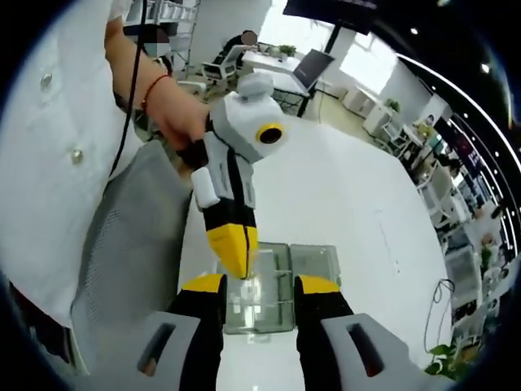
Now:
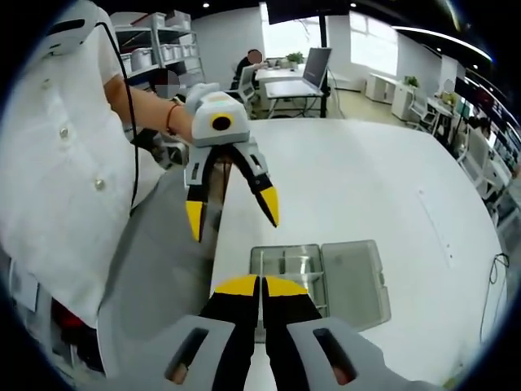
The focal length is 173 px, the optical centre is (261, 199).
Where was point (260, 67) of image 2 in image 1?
[250, 49]
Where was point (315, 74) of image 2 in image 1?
[307, 74]
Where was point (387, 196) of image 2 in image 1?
[349, 208]
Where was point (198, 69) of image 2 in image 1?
[188, 35]
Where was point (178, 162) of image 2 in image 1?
[143, 127]
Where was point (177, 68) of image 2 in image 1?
[169, 28]
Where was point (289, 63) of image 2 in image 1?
[280, 53]
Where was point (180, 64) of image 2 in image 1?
[173, 25]
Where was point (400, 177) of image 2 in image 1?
[363, 193]
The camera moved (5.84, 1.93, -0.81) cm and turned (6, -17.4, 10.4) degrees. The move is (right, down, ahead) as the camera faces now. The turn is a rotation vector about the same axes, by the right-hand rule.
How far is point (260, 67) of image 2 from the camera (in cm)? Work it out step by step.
Match in image 1: (250, 49)
Lens distortion: too large to triangulate
Depth ≈ 241.0 cm
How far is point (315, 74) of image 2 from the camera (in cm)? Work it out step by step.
Match in image 1: (307, 74)
Lens distortion: too large to triangulate
Depth ≈ 67.7 cm
